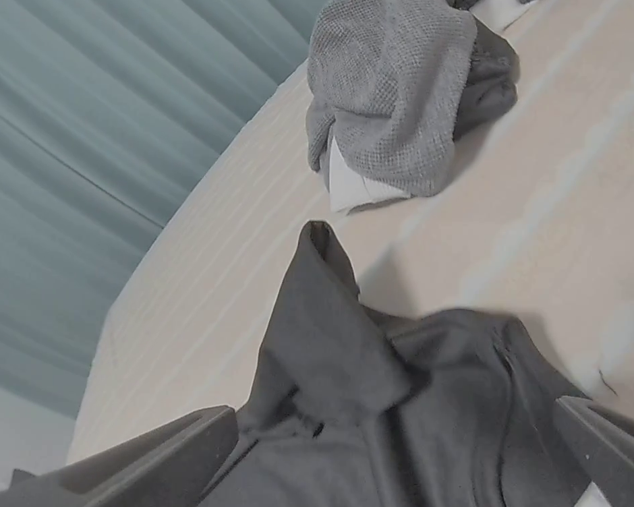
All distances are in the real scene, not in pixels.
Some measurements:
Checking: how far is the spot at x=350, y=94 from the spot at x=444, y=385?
20.9 centimetres
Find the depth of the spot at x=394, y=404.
15.5 centimetres
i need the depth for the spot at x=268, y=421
22.3 centimetres
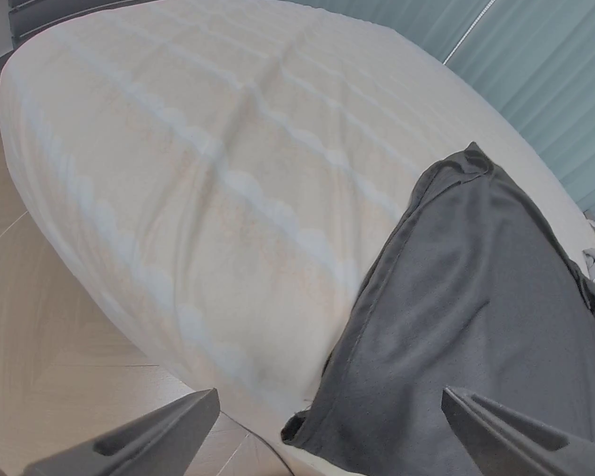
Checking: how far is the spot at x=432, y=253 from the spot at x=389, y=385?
9.6 centimetres
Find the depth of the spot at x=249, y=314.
10.7 centimetres
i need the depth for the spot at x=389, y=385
9.9 centimetres
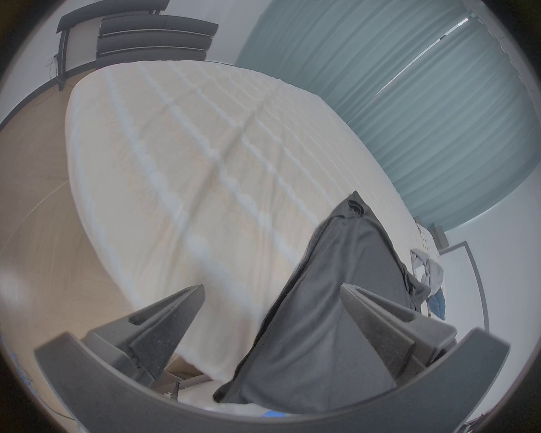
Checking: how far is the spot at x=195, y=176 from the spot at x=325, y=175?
26.1 centimetres
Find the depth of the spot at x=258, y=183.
19.2 centimetres
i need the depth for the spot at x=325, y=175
30.7 centimetres
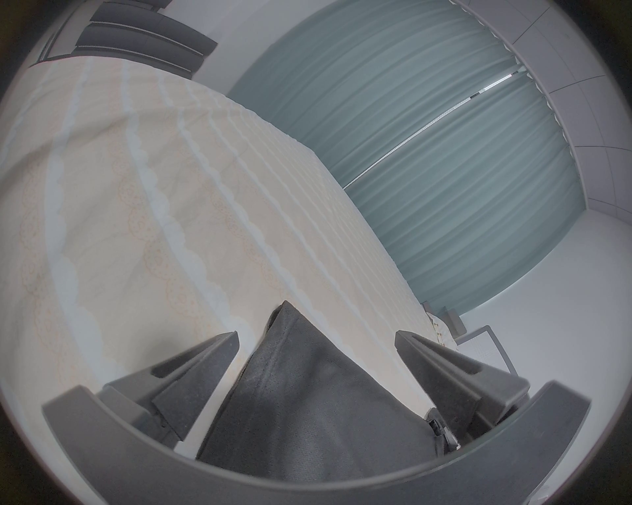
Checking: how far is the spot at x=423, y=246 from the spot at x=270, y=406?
149.8 centimetres
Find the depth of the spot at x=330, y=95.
107.0 centimetres
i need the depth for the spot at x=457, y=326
121.5 centimetres
